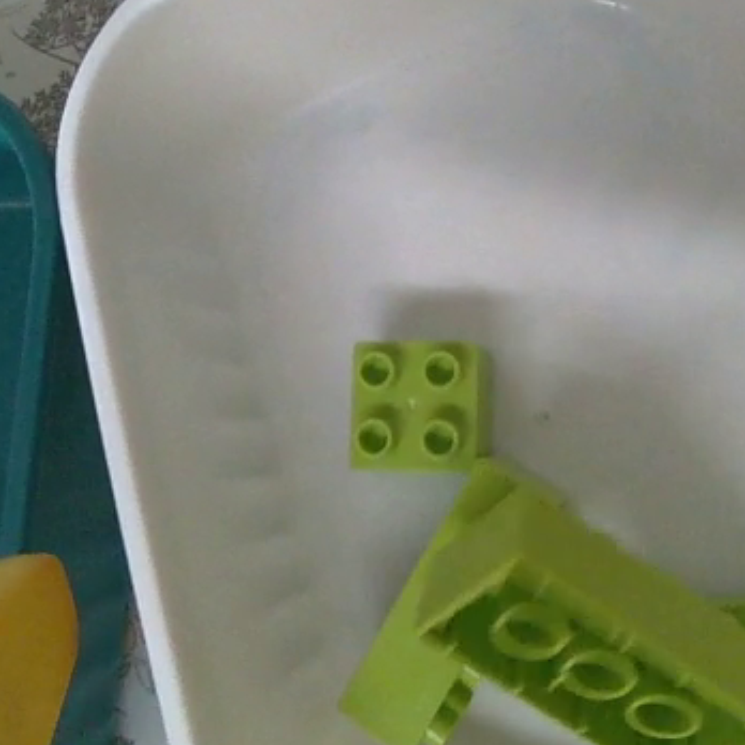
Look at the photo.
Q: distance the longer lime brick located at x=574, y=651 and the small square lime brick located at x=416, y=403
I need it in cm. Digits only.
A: 6.9
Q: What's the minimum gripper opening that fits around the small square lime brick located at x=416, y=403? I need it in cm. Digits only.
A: 3.3
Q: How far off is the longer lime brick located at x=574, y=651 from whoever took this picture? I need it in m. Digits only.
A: 0.151
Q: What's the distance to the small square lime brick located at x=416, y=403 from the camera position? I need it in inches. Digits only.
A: 7.9
